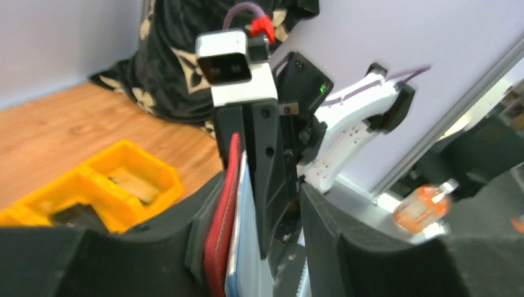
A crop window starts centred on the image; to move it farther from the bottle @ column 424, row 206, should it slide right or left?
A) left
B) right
A)

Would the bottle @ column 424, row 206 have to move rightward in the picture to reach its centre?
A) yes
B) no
B)

